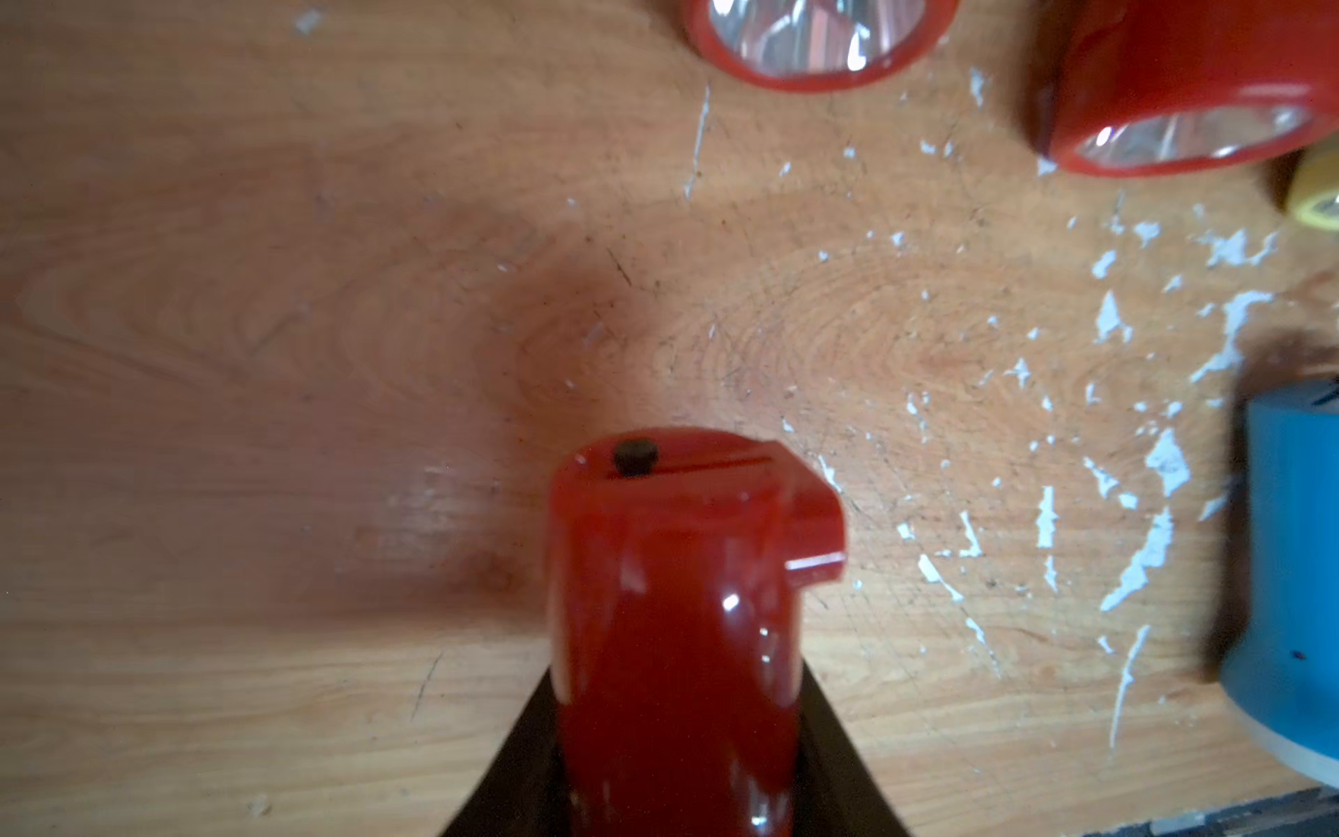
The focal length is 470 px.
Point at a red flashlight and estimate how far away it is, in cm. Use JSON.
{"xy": [788, 44], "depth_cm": 8.9}
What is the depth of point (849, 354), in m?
0.121
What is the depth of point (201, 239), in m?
0.087
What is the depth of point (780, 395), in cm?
11.9
